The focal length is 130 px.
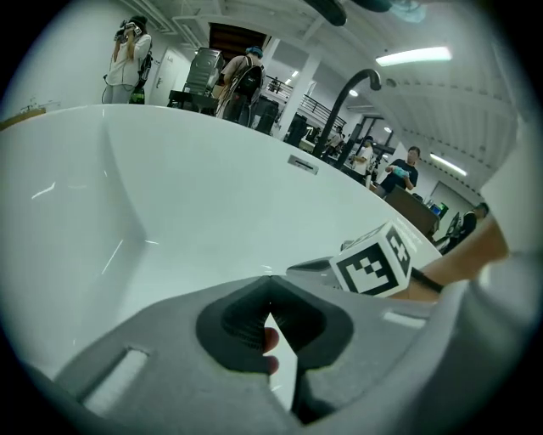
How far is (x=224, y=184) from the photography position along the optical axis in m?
0.397

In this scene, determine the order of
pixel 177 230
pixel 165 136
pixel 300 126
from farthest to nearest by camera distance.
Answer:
pixel 300 126 → pixel 177 230 → pixel 165 136

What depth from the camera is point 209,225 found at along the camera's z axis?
0.447m

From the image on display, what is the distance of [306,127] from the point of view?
2.622 meters

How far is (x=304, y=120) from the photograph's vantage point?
252.7cm

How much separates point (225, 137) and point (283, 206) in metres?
0.302

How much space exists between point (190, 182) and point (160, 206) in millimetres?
146

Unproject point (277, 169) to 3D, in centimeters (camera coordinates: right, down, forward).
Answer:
(2.4, -15.4, 40.3)

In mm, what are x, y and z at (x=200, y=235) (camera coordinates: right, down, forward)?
(-266, 75, 454)

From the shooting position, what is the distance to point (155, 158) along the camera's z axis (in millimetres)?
309

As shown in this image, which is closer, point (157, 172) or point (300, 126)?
point (157, 172)

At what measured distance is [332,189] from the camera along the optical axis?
0.472 m

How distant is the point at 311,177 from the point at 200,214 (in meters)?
0.418

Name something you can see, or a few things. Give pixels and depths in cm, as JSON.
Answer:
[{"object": "tub", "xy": [204, 187], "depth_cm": 38.6}]

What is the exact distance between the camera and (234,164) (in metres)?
0.376

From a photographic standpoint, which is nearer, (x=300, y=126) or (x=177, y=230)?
(x=177, y=230)

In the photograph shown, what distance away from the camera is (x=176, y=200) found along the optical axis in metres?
0.379

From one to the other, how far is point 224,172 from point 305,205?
313mm
